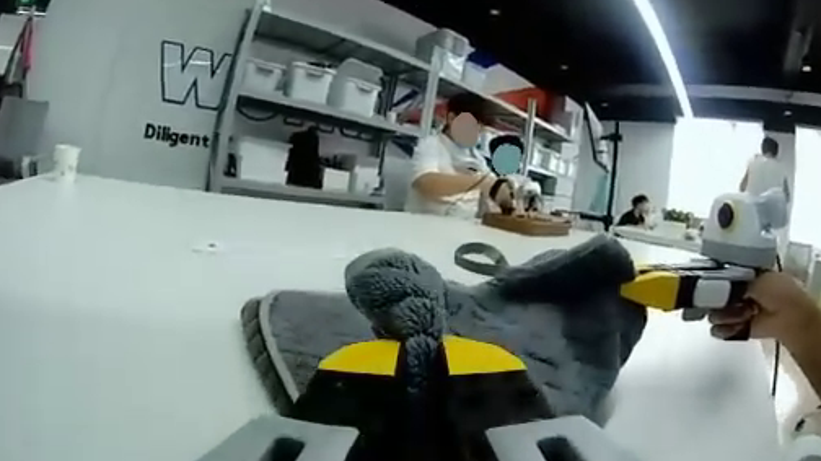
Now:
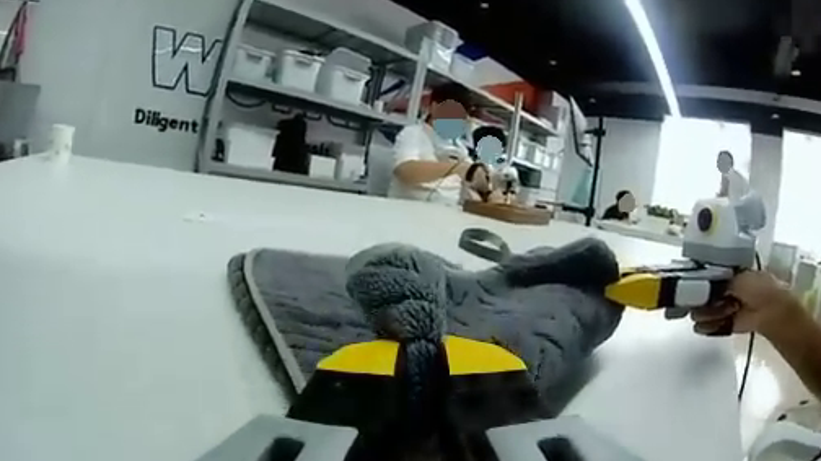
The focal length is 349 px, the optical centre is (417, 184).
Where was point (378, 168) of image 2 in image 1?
[394, 180]
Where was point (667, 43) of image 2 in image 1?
[677, 43]
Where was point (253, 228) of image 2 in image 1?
[266, 255]
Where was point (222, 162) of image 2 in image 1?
[234, 177]
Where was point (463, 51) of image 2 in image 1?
[474, 59]
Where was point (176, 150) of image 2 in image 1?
[187, 165]
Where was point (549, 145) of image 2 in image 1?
[564, 152]
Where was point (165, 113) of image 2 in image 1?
[175, 128]
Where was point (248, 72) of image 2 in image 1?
[258, 85]
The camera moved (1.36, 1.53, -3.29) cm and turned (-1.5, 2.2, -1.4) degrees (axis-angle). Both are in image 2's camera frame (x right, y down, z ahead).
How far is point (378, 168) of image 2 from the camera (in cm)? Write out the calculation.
In image 1: (394, 180)
Lens distortion: small
With the camera's turn undone = (394, 180) rotated by (1.5, -2.2, 1.4) degrees = (381, 170)
Parallax in x = 381 - 378 = 3 px, too small to triangulate
Estimated depth ≈ 183.6 cm
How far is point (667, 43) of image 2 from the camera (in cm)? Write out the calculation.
In image 1: (677, 43)
Lens distortion: too large to triangulate
Estimated depth ≈ 317.1 cm
